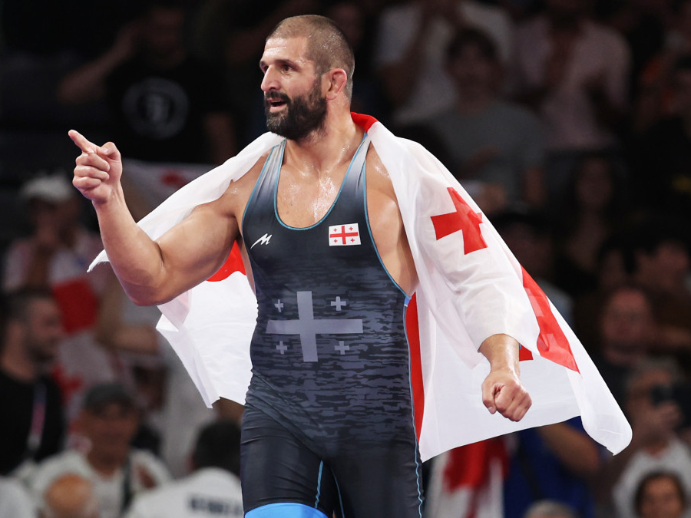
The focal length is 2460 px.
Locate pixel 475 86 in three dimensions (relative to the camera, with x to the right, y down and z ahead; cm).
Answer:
(92, -122, 1738)

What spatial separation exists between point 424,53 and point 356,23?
0.76 metres

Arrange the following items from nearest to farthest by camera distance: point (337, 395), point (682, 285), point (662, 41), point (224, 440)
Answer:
1. point (337, 395)
2. point (224, 440)
3. point (682, 285)
4. point (662, 41)

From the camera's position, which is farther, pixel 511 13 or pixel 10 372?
pixel 511 13

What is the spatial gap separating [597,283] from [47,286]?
3570 millimetres

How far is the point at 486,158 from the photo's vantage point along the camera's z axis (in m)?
17.0

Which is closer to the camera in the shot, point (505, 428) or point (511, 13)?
point (505, 428)

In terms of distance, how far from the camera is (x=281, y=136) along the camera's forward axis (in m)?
7.85

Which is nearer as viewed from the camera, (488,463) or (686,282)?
(488,463)

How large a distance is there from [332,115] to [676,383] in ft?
20.4

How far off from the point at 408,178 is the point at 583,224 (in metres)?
9.28

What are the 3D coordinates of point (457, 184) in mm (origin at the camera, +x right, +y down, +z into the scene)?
(357, -238, 7860)

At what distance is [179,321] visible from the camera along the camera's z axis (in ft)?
28.1

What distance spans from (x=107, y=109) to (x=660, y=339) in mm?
5532

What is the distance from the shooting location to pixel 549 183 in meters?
17.7

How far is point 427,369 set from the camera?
27.2 ft

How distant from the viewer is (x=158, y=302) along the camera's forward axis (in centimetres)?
794

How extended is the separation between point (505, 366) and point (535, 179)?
1030 centimetres

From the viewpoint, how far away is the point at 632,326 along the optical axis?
14182mm

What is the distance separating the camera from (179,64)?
17295 millimetres

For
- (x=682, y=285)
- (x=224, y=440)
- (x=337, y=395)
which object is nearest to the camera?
(x=337, y=395)

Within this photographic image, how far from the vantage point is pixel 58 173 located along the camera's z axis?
57.3ft

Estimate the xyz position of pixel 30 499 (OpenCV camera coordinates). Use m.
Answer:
(-1.64, 1.26, 12.79)
